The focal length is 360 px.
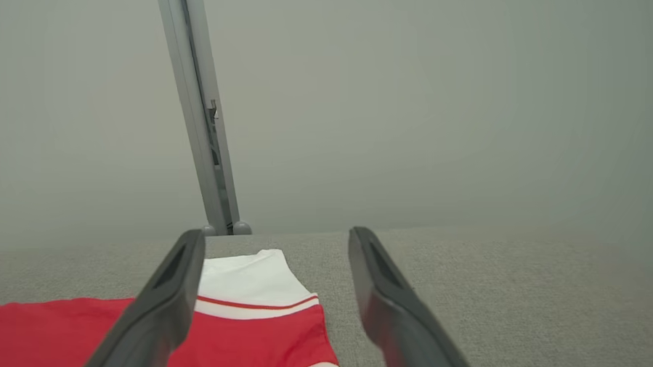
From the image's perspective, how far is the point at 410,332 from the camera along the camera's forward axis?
7.2cm

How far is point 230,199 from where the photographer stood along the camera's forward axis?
2.422ft

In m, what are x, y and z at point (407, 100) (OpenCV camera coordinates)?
(0.136, -0.143, 0.661)

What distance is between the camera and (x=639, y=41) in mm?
623

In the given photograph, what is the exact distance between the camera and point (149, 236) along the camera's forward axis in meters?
0.751

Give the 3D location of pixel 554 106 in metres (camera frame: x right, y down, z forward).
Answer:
(0.378, -0.128, 0.663)

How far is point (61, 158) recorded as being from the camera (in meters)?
0.681

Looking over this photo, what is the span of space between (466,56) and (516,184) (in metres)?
0.255

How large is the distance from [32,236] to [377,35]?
87.5 centimetres

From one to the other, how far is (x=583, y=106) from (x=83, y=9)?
0.870 meters

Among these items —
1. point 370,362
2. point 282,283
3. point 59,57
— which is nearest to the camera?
point 370,362

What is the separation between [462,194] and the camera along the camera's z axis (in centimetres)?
72.6

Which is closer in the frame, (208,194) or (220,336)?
(220,336)

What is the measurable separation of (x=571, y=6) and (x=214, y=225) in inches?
28.64

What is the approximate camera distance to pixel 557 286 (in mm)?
346

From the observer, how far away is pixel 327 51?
2.065 ft

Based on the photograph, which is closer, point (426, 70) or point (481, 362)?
point (481, 362)

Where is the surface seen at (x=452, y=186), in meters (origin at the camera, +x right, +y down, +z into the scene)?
(0.235, 0.007, 0.719)

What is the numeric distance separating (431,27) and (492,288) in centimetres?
44.3

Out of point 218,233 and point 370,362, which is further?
point 218,233

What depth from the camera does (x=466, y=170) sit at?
0.708 m

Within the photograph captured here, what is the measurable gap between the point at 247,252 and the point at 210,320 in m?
0.127

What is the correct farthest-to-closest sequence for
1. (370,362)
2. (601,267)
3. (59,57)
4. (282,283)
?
(59,57)
(601,267)
(282,283)
(370,362)
